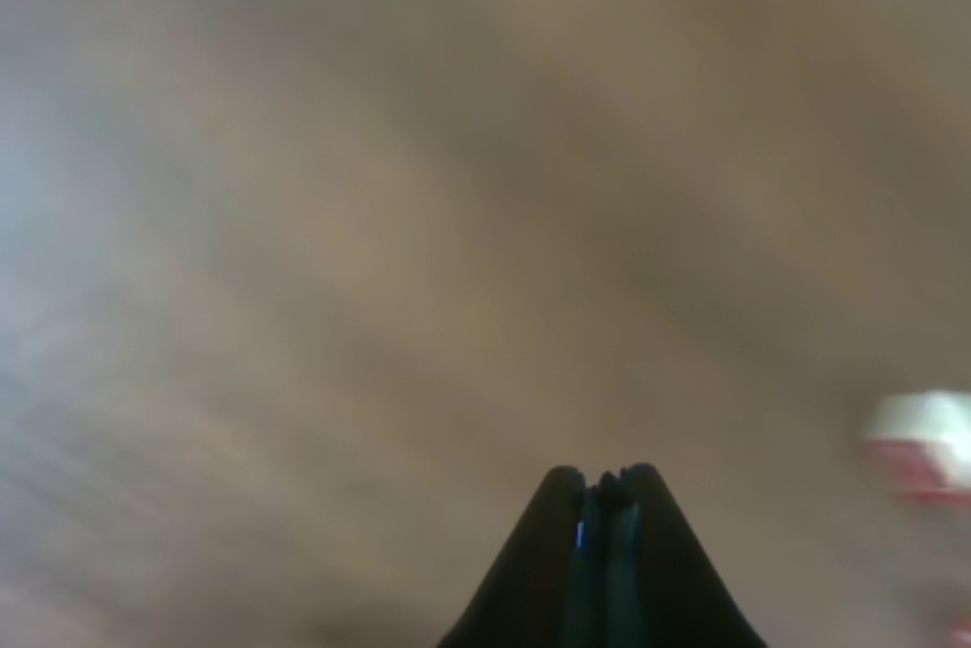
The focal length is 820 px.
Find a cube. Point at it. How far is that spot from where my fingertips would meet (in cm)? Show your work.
Where the fingertips would meet: at (598, 508), depth ≈ 9.5 cm
Cube: at (942, 446), depth ≈ 30.7 cm
Forward = object depth - fingertip depth = 30.7 - 9.5 = 21.2 cm
Right of the fingertips ≈ 12.8 cm
Down from the fingertips ≈ 5.2 cm
Total distance = √(forward² + right² + down²) = √(21.2² + 12.8² + 5.2²) = 25.3 cm
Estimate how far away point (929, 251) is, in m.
0.392
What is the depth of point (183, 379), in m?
0.195
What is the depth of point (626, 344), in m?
0.273
